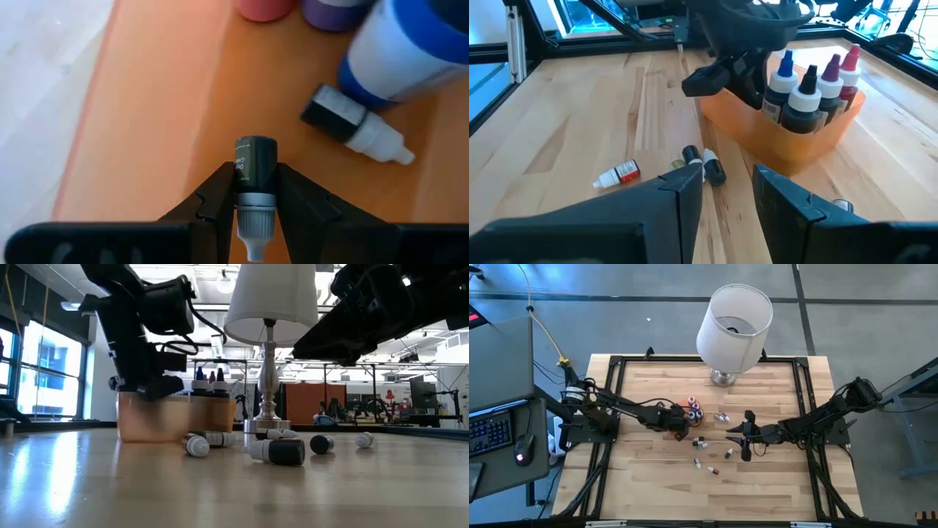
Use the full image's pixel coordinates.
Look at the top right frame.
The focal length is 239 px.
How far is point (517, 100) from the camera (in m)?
0.40
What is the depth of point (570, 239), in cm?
3.6
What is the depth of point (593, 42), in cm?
55.2
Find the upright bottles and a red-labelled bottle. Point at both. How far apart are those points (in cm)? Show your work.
Upright bottles: at (809, 88), depth ≈ 21.5 cm
Red-labelled bottle: at (617, 175), depth ≈ 25.2 cm
Difference across the image ≈ 20.7 cm
Depth difference = 25.2 - 21.5 = 3.7 cm
Straight-line distance = √(difference across the image² + depth difference²) = √(20.7² + 3.7²) = 21.0 cm
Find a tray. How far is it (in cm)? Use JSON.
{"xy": [791, 139], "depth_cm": 23.2}
